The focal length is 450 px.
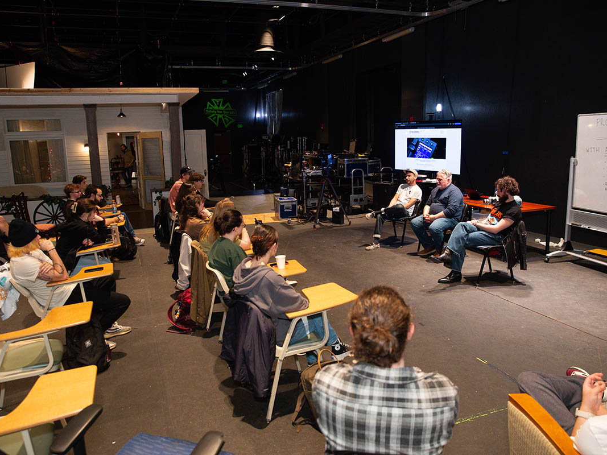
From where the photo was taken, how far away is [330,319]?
14.5 ft

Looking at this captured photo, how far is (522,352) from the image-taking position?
3.68 m

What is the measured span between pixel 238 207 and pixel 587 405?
10185mm

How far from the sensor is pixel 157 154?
11260 mm

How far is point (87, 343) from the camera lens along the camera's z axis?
343 centimetres

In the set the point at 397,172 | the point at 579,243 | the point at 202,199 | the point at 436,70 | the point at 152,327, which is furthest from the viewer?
the point at 397,172

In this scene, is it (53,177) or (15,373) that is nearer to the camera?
(15,373)

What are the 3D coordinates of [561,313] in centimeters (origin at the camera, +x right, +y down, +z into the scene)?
(252, 84, 445)

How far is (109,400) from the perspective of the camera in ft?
10.3

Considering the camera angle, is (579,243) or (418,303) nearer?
(418,303)

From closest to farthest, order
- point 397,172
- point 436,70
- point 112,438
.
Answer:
1. point 112,438
2. point 436,70
3. point 397,172

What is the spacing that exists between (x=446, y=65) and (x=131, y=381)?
8.04 meters

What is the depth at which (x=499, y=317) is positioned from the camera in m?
4.40

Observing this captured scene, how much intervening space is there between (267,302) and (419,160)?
23.4 ft

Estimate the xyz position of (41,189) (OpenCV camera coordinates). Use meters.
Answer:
(-6.08, -0.88, 10.28)

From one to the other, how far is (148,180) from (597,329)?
10.1 metres

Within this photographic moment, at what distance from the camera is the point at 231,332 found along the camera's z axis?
3.15 metres

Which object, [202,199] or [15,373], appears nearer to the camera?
[15,373]

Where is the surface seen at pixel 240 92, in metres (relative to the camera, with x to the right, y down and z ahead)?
(-2.92, -6.28, 20.81)

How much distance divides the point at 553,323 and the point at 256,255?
9.74ft

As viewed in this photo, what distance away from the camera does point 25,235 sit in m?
3.35

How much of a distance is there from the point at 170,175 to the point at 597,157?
887cm

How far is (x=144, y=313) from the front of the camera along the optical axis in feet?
15.6
